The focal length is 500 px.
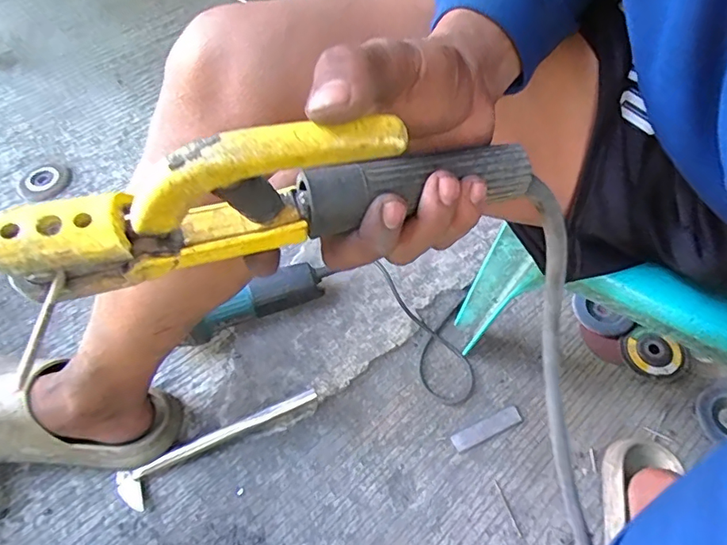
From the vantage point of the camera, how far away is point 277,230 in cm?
23.9

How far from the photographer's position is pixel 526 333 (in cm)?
72.5

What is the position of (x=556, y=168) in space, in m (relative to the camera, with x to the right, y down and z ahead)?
(0.149, -0.080, 0.375)

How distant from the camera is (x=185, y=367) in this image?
70.7 centimetres

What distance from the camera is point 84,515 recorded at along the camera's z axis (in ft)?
2.001

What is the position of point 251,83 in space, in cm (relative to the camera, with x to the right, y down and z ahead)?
(-6.5, -11.1, 29.9)

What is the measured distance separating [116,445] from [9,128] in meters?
0.656

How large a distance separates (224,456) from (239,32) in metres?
0.516

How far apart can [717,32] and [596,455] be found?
1.840 ft

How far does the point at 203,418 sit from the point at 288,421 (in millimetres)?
112

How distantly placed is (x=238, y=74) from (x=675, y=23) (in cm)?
23.7

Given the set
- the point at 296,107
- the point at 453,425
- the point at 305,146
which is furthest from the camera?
the point at 453,425

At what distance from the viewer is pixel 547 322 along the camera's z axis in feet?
1.233

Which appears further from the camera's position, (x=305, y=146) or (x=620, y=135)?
(x=620, y=135)

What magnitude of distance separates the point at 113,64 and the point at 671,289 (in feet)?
3.465

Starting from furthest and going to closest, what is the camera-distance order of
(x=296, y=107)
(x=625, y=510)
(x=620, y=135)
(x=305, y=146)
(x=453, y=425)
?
(x=453, y=425) > (x=625, y=510) > (x=620, y=135) > (x=296, y=107) > (x=305, y=146)

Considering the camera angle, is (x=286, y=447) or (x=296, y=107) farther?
(x=286, y=447)

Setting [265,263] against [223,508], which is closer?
[265,263]

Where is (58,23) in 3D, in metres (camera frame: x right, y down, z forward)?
(-0.631, -0.518, 1.077)

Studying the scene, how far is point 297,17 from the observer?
30.1 centimetres

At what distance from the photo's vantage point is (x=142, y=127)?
3.112ft

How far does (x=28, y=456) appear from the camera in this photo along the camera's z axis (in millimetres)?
592

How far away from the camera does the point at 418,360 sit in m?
0.706
